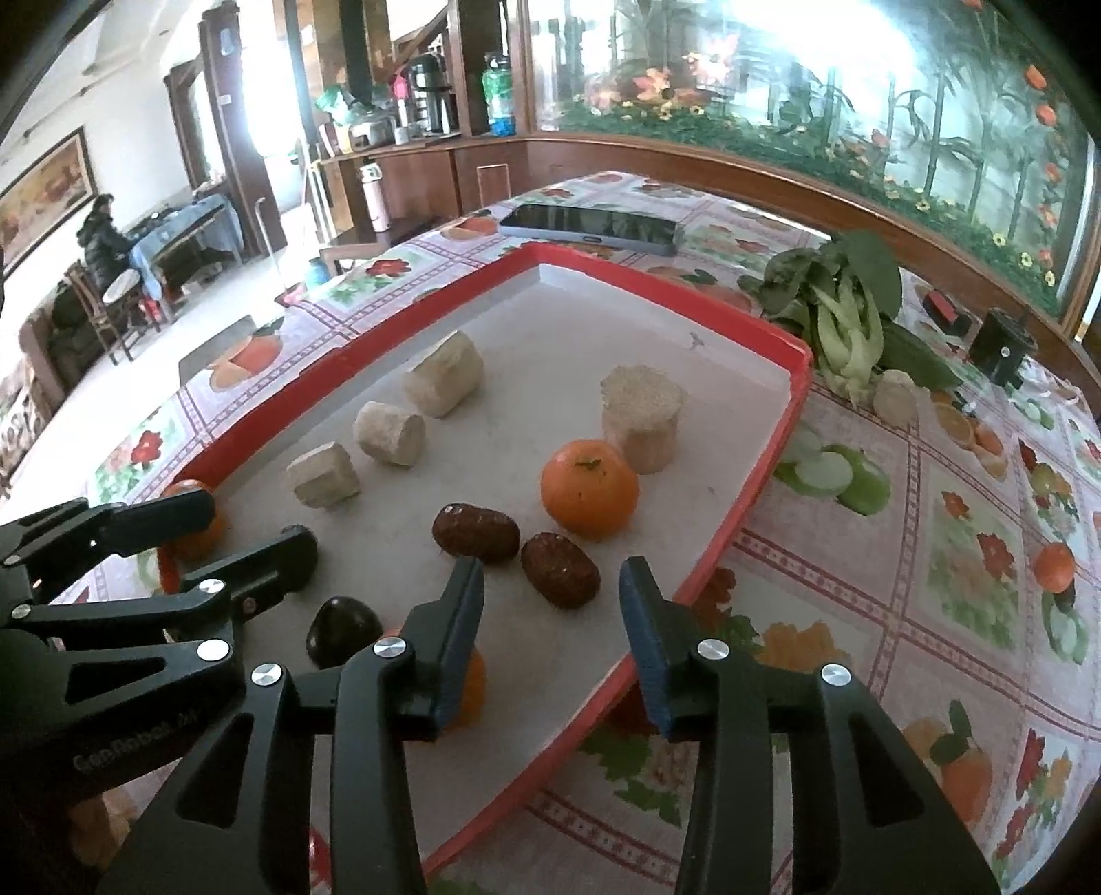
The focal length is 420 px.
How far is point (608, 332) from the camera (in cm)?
24.5
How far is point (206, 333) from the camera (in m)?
1.906
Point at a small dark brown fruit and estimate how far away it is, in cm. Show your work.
Position in the image: (559, 570)
Opposite edges: (529, 539), (589, 600)
Size in the image = √((589 − 529)² + (600 − 539)²) = 86 px
Physical size ≈ 2.9 cm
Distance = focal length × physical size / size in the image = 420 × 2.9 / 86 = 14.2 cm
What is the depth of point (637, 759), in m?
0.108
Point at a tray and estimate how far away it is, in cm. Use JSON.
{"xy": [548, 315], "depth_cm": 25.8}
